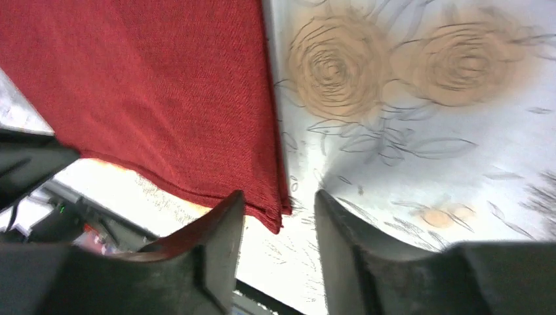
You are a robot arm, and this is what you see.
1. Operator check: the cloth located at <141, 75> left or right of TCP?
left
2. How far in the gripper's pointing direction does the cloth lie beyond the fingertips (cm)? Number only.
5.9
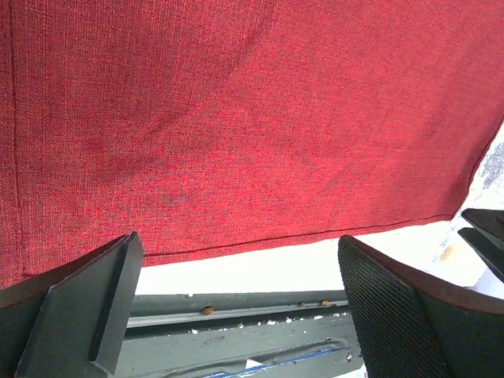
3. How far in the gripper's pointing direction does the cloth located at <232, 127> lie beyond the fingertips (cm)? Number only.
8.3
